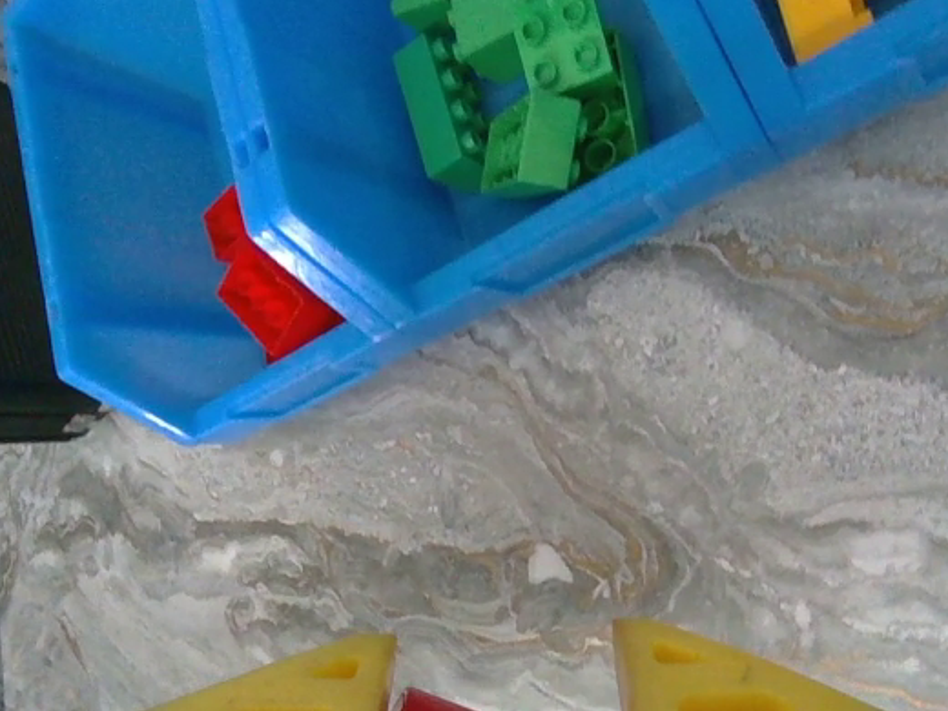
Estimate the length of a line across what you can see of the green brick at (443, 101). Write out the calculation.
Real span ~ 7.1 cm
Edge pixels: (423, 34), (469, 190)
Span in pixels = sqrt((469 - 423)**2 + (190 - 34)**2) = 163 px
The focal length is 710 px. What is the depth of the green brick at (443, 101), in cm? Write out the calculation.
Distance = focal length * real span / span in pixels = 710 * 7.1 / 163 = 30.9 cm
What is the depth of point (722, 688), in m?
0.072
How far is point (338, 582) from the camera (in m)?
0.380
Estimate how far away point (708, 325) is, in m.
0.278
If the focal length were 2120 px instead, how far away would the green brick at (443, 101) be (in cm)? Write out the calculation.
Distance = focal length * real span / span in pixels = 2120 * 7.1 / 163 = 92.3 cm
